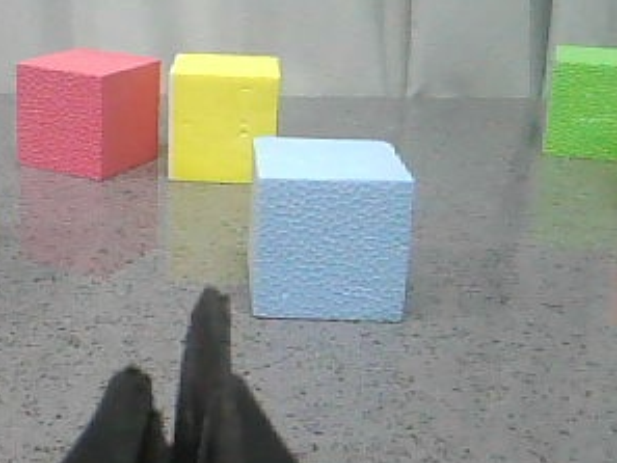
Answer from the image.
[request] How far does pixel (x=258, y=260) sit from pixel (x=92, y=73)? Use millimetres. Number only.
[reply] 203
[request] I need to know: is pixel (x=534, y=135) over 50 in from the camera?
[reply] No
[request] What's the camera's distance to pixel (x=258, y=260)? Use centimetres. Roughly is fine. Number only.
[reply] 40
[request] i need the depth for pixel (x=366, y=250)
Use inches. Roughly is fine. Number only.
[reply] 16
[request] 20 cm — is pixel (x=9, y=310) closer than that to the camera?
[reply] No
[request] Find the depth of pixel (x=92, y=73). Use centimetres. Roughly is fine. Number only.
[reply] 54
